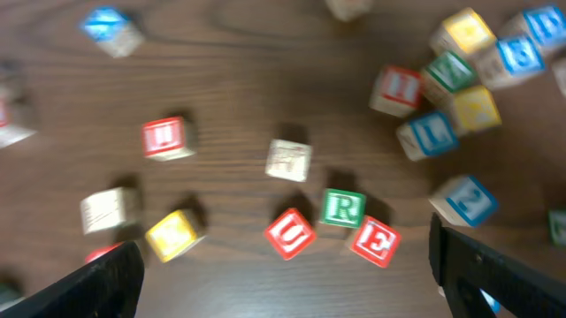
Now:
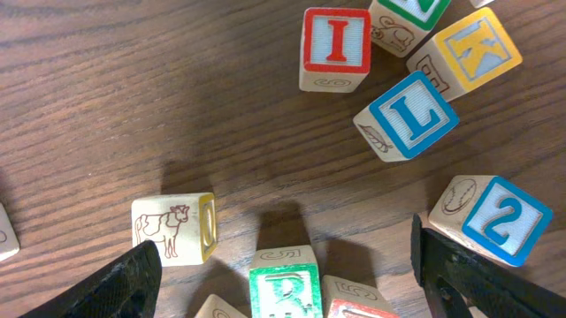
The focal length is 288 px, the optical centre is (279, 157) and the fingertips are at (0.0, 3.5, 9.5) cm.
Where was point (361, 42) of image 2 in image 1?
[414, 90]
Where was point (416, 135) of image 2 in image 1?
[432, 145]
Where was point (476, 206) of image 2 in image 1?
[456, 190]
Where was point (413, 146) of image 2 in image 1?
[431, 150]
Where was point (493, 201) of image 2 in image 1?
[467, 189]
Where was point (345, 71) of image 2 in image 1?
[402, 103]
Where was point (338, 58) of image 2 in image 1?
[400, 95]
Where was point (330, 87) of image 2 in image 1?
[390, 110]
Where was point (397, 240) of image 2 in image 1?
[408, 208]
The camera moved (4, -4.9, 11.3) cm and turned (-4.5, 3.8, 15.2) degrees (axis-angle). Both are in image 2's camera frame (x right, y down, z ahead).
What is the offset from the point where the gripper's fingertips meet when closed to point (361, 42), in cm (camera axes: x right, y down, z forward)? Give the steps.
In image 1: (414, 90)
Lens distortion: small
Corrected for the turn = (414, 90) rotated by (4.5, -3.8, -15.2) degrees = (370, 37)
Parallax in x = 370 − 361 = 9 px, too small to triangulate
Estimated depth ≈ 12.9 cm
Right of the camera = (x − centre x) × depth ÷ focal length = (361 − 279) × 12.9 ÷ 288 = 3.7 cm
Down from the camera = (y − centre y) × depth ÷ focal length = (42 − 157) × 12.9 ÷ 288 = -5.2 cm
From the fingertips = (right, down, depth) − fingertips = (3.7, -5.2, 12.9) − (0.0, 3.5, 9.5) = (3.7, -8.7, 3.4) cm
Between the fingers? no
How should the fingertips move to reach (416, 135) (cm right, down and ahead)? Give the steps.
In image 1: (432, 145)
Lens distortion: small
Corrected for the turn = (432, 145) rotated by (4.5, -3.8, -15.2) degrees = (399, 87)
Parallax in y = 87 − 135 = -48 px
Pixels from centre = 87 − 157 = -70 px
Depth = (focal length × move down − pixels from centre × move ahead) ÷ parallax = (288 × (-4.9) − (-70) × 11.3) ÷ (-48) = (-1411.2 − (-791)) ÷ (-48) = -620.2 ÷ (-48) = 12.9 cm
Right of the camera = (x − centre x) × depth ÷ focal length = (416 − 279) × 12.9 ÷ 288 = 6.1 cm
Down from the camera = (y − centre y) × depth ÷ focal length = (135 − 157) × 12.9 ÷ 288 = -1.0 cm
From the fingertips = (right, down, depth) − fingertips = (6.1, -1.0, 12.9) − (0.0, 3.5, 9.5) = (6.1, -4.5, 3.4) cm
Between the fingers? no
